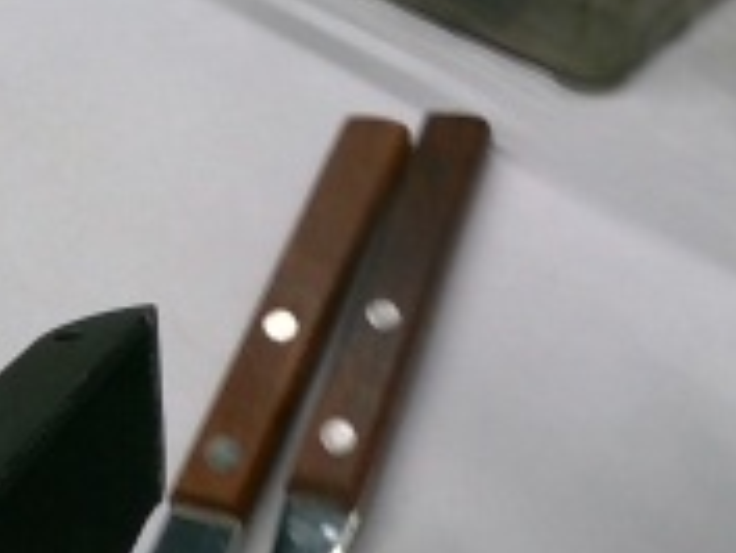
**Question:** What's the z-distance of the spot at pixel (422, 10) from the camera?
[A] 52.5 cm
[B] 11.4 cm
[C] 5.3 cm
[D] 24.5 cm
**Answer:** D

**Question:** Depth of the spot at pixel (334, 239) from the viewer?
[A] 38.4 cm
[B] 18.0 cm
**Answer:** B

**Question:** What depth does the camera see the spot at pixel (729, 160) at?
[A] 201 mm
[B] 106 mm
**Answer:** A

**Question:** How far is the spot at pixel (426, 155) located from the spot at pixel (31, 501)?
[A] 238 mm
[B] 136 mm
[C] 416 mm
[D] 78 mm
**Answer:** B

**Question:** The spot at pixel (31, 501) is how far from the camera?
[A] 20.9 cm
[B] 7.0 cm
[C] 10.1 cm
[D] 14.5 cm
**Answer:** B

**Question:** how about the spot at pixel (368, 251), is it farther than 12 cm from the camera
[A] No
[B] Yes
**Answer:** B

